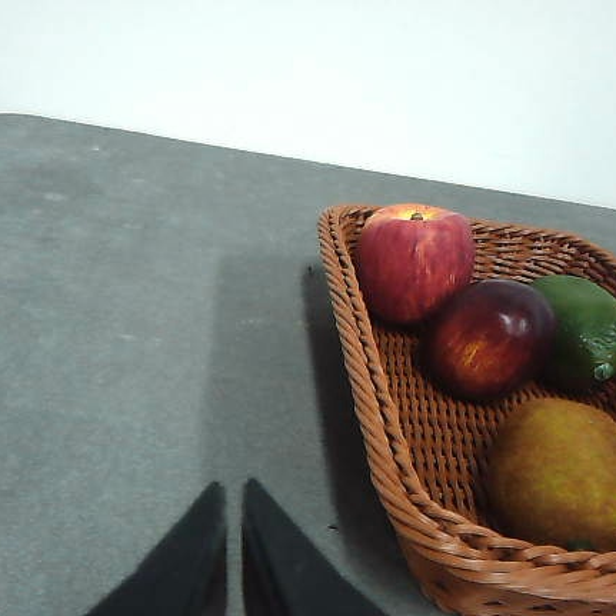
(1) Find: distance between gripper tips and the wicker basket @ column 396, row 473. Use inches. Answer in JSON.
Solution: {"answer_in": 4.2}
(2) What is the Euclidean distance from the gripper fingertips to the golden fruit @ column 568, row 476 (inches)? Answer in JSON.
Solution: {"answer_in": 7.4}
